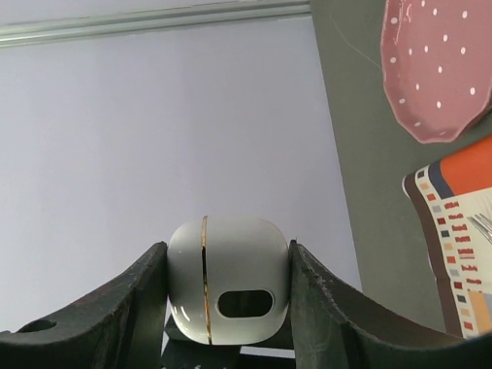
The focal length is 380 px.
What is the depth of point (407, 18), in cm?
41.4
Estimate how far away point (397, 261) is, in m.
0.541
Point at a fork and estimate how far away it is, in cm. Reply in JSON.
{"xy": [490, 230], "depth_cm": 34.1}
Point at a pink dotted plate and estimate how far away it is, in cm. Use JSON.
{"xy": [456, 16], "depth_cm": 33.9}
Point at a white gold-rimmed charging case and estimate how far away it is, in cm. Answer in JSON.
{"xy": [227, 261], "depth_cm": 12.6}
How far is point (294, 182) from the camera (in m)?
0.756
